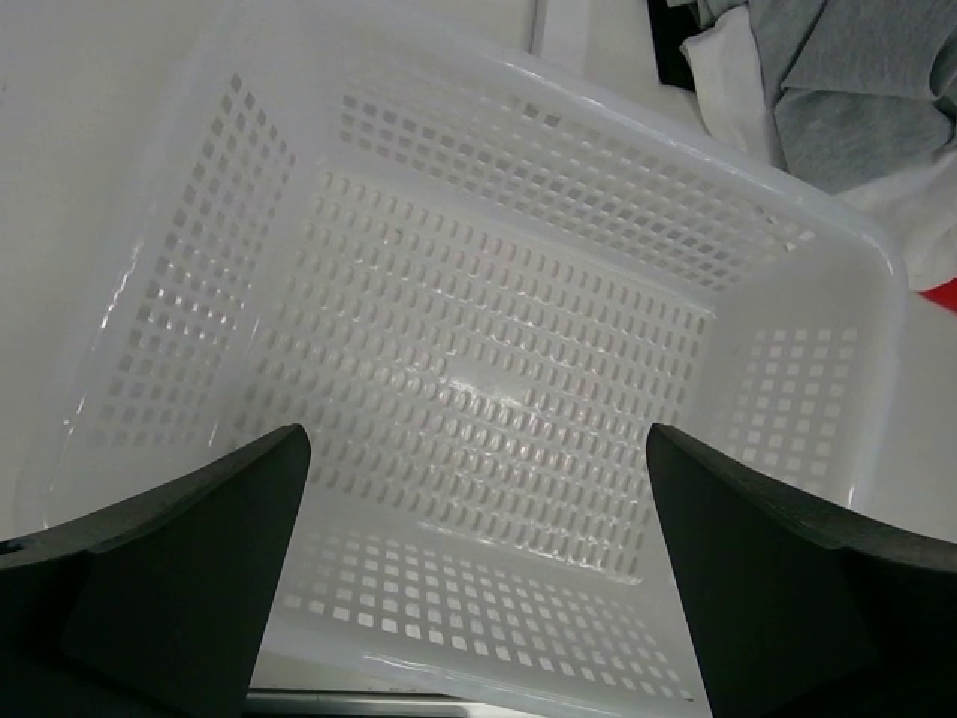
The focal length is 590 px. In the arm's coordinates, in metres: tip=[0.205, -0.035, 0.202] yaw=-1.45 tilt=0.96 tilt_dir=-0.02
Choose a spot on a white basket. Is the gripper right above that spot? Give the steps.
White basket: at (399, 240)
Spot straight below the gripper: (415, 417)
Offset right in the image ≈ -0.010 m
Offset up in the image ≈ 0.102 m
Image right, in the arm's axes = (cos(yaw), sin(yaw)) = (cos(-1.45), sin(-1.45)) = (0.121, -0.993)
Image up, in the arm's axes = (-sin(yaw), cos(yaw)) = (0.993, 0.121)
Move = offset right × image right + offset up × image up = -0.010 × (0.121, -0.993) + 0.102 × (0.993, 0.121) = (0.100, 0.022) m
New position = tip + move = (0.205, -0.035) + (0.100, 0.022) = (0.305, -0.013) m
Distance to move = √(0.100² + 0.022²) = 0.102 m
Lined up (within 0.02 m)? 0.102 ≥ 0.02, so no
